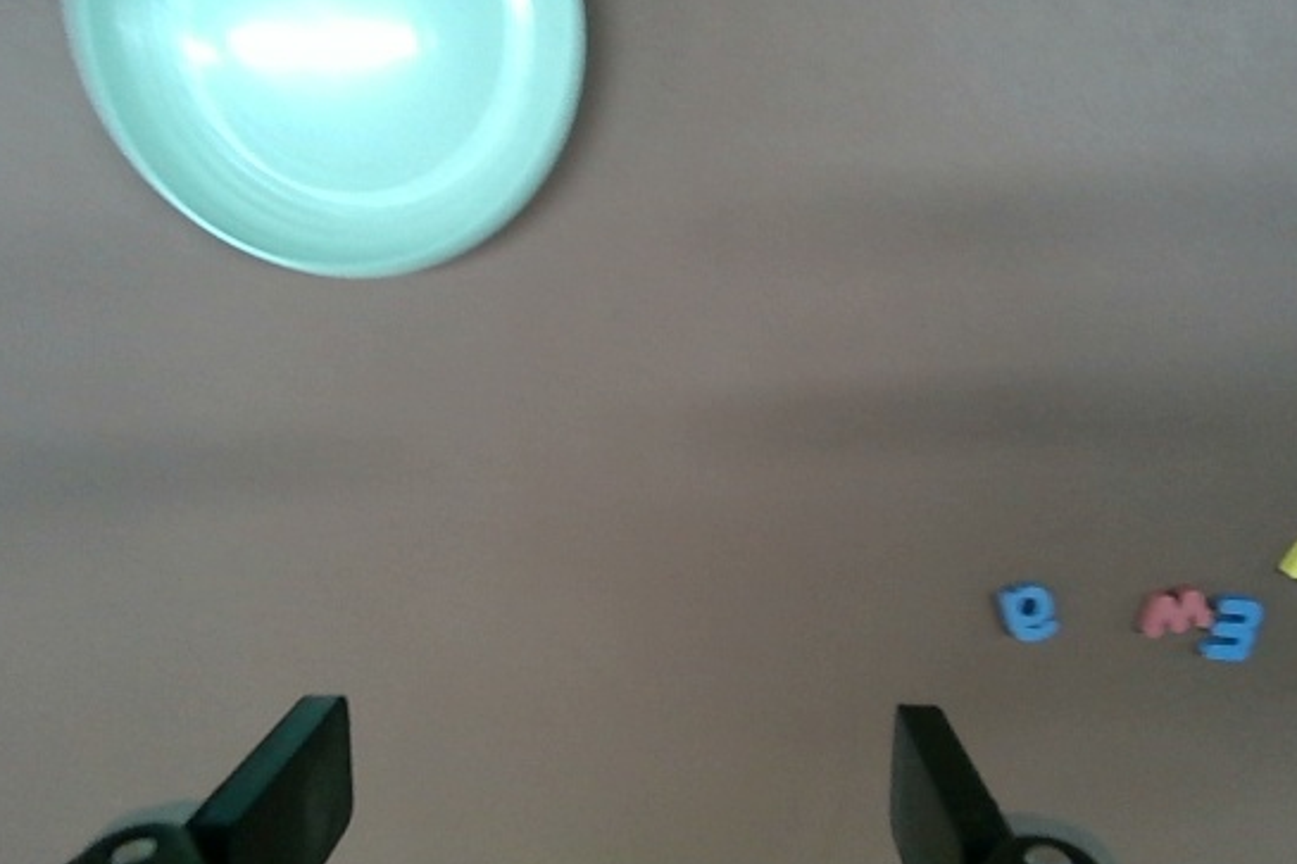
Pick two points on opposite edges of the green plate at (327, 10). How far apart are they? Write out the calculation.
True size ≈ 20.2 cm
Edge pixels: (72, 47), (584, 47)
Size in the image = 584 - 72 = 512 px
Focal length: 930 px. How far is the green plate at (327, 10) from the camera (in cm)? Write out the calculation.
Depth = focal length · true size / size in the image = 930 · 20.2 / 512 = 36.7 cm
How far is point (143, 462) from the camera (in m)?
0.439
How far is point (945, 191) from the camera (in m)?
0.425
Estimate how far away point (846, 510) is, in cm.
46.9
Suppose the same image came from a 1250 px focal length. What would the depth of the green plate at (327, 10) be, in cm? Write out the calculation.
Depth = focal length · true size / size in the image = 1250 · 20.2 / 512 = 49.3 cm
